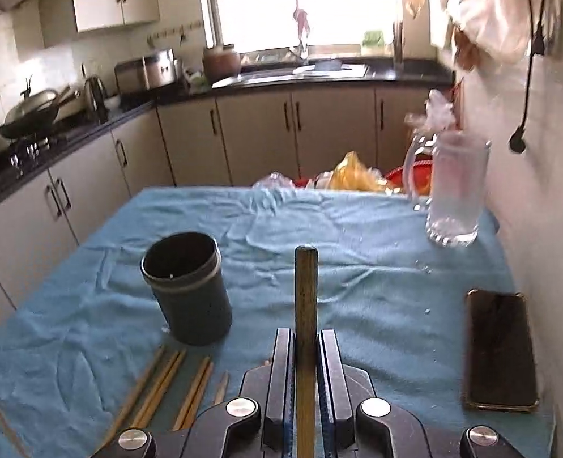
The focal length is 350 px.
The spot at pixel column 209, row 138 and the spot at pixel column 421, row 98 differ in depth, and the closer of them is the spot at pixel column 421, row 98.
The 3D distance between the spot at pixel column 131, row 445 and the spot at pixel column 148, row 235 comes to 1.8 ft.
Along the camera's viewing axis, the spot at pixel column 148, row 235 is 1.9 ft out.
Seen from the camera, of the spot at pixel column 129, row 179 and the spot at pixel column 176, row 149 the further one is the spot at pixel column 176, row 149.
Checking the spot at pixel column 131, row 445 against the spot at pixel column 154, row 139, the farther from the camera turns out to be the spot at pixel column 154, row 139.
